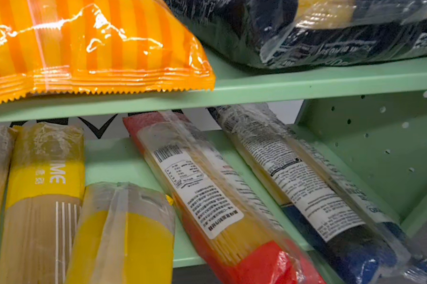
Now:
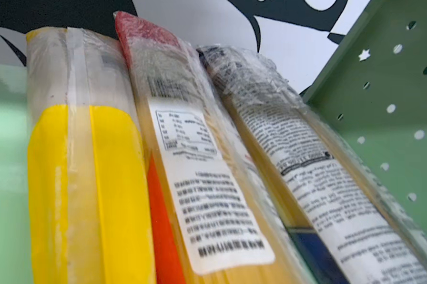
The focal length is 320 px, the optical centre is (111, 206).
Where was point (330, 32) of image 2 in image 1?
hidden
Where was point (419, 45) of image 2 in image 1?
hidden
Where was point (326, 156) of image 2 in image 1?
[296, 161]
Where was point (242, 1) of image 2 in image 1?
hidden
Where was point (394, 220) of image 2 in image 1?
[340, 189]
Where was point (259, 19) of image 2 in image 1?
hidden
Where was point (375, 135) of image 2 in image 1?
[343, 139]
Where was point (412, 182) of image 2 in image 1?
[369, 166]
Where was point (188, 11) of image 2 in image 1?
hidden
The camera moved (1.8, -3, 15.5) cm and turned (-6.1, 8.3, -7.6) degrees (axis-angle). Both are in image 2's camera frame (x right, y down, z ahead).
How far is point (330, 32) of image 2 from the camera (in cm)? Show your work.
In image 1: hidden, so can't triangulate
Depth by eye ≈ 49.4 cm
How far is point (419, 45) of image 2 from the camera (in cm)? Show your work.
In image 1: hidden, so can't triangulate
Depth by eye ≈ 23.2 cm
